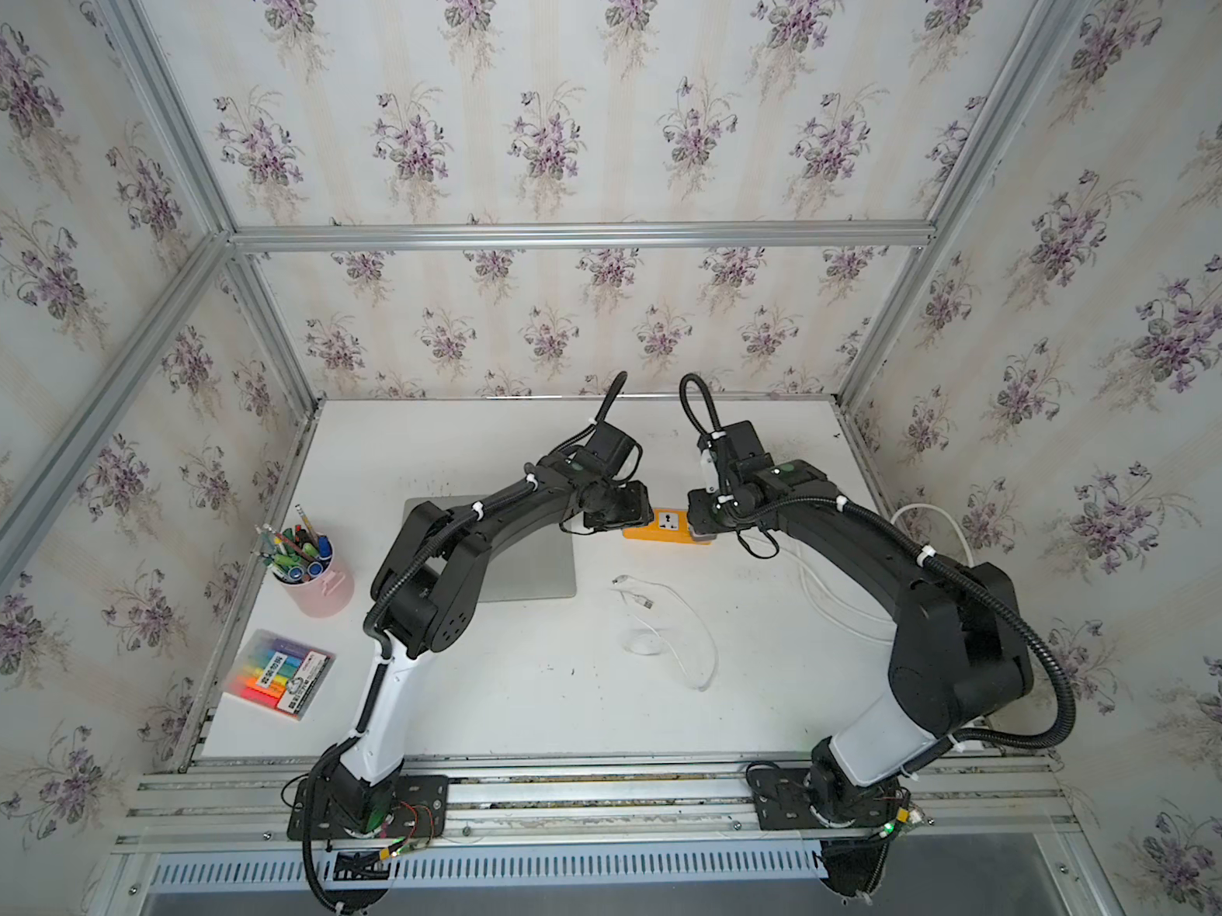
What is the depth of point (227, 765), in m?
0.797
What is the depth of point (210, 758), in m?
0.795
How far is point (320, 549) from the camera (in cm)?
86.9
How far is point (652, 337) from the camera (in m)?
1.166
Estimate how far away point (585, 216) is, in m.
0.982
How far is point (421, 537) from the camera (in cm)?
56.3
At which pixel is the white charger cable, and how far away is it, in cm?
(651, 603), 92.3 cm
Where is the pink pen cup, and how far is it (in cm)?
(303, 560), 83.8 cm
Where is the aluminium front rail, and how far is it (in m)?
(495, 802), 0.753 m
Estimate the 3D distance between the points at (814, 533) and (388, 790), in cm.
55.7
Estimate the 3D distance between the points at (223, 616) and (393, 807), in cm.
45.2
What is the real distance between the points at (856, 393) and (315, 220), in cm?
111.1
